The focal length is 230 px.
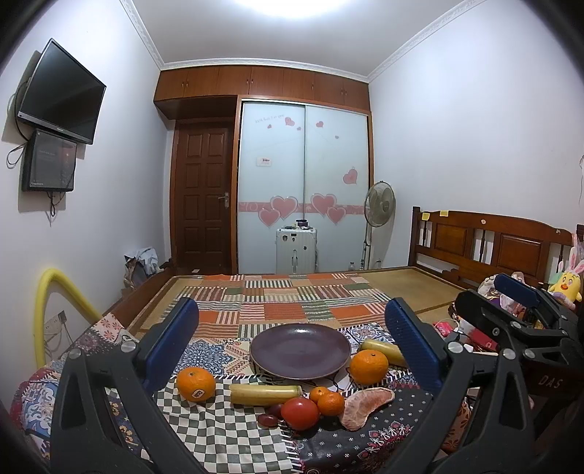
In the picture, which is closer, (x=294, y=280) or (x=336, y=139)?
(x=294, y=280)

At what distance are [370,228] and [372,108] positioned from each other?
57.91 inches

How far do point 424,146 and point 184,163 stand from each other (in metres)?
2.757

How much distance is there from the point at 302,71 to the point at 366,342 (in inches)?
108.11

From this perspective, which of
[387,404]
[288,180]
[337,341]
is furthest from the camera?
[288,180]

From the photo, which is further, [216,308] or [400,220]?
[400,220]

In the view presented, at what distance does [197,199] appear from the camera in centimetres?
269.8

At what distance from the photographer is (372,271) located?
1666 mm

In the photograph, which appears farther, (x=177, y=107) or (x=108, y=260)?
(x=177, y=107)

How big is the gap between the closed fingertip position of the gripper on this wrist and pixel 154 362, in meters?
0.086

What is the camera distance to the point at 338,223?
2.434 meters

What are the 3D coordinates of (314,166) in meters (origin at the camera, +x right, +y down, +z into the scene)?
(0.232, -0.734, 2.323)

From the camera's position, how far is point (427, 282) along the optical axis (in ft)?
4.401

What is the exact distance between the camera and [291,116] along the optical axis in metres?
2.217

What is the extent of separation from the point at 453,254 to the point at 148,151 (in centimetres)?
301.8

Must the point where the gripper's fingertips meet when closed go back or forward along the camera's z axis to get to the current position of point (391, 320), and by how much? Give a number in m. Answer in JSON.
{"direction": "back", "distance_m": 0.026}

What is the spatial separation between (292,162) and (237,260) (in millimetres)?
1187

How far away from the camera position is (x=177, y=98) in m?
1.909

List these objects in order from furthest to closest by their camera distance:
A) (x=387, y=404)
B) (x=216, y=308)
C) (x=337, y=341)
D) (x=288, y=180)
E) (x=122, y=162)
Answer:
(x=288, y=180), (x=122, y=162), (x=216, y=308), (x=337, y=341), (x=387, y=404)

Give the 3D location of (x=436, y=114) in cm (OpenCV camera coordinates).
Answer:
(114.8, -96.8, 132.8)

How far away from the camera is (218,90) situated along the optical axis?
6.501 ft

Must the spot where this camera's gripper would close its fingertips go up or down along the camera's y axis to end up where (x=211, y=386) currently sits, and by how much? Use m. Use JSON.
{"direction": "down", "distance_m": 0.191}

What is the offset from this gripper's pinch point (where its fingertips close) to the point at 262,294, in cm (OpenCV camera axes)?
(-16.5, 28.9, 106.1)

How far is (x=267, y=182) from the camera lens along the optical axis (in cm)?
227.4

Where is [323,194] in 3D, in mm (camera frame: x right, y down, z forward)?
(330, -438, 2374)

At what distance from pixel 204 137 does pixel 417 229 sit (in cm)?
271.0

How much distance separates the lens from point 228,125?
8.679 ft
